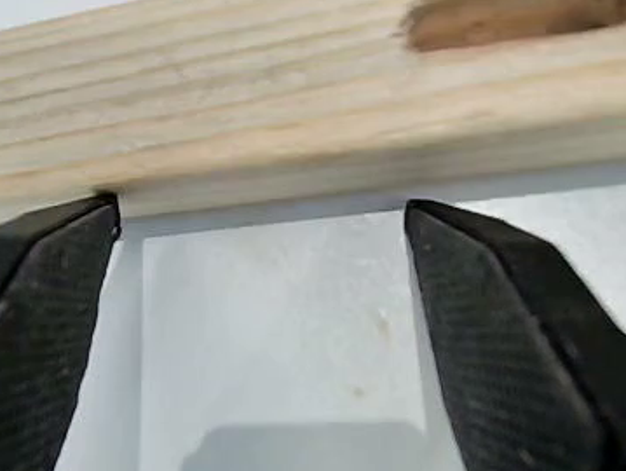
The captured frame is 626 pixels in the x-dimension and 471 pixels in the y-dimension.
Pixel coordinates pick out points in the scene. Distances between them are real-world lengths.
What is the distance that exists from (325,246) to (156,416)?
4.9 centimetres

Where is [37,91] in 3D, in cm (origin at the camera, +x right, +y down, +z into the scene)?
(-5.6, -2.9, 10.2)

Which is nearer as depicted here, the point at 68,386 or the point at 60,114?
the point at 68,386

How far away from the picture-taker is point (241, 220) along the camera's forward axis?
11.0 centimetres

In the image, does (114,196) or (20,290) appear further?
(114,196)

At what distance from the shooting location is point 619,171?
0.324 ft

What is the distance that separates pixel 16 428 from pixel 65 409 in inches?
0.59

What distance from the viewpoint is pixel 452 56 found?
88 millimetres

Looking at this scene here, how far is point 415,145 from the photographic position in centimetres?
8.9

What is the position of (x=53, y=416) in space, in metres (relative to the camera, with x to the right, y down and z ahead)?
(-0.036, 0.025, 0.072)

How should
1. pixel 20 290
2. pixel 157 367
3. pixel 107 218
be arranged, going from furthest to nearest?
pixel 157 367
pixel 107 218
pixel 20 290

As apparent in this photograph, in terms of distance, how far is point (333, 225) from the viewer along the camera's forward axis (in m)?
0.11

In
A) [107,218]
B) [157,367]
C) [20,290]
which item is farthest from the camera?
[157,367]

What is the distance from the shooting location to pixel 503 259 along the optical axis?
7.0 centimetres

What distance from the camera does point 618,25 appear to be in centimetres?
8.4

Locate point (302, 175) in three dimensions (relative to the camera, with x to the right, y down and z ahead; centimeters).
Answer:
(-0.2, -1.1, 9.7)

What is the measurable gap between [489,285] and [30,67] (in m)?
0.10

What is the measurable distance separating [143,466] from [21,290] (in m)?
0.06

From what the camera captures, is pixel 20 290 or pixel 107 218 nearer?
pixel 20 290

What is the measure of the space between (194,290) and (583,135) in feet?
0.25

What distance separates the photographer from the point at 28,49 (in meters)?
0.10

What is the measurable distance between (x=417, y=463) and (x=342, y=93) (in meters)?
0.07

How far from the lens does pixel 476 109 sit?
3.38 inches
